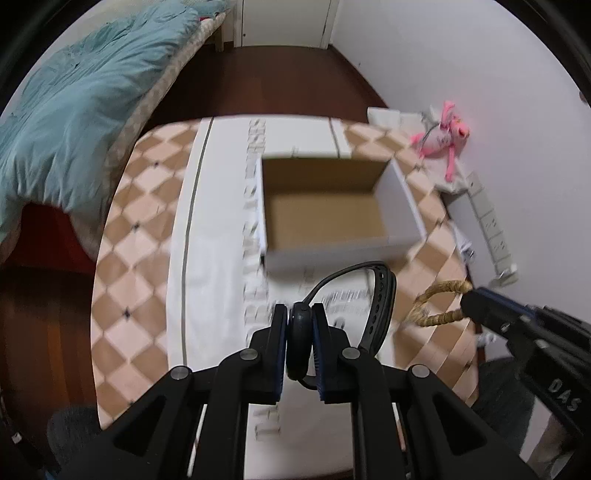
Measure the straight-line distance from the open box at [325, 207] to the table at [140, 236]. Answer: It comes to 25.9 cm.
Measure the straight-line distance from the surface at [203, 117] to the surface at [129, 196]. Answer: It comes to 97.4 cm.
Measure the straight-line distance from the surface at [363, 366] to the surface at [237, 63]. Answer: It comes to 202.4 cm.
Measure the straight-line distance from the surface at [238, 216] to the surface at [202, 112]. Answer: It comes to 110.5 cm.
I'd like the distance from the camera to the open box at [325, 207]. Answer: It's roughly 30.5 cm from the lens.
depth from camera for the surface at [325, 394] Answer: I'd estimate 6.4 cm.
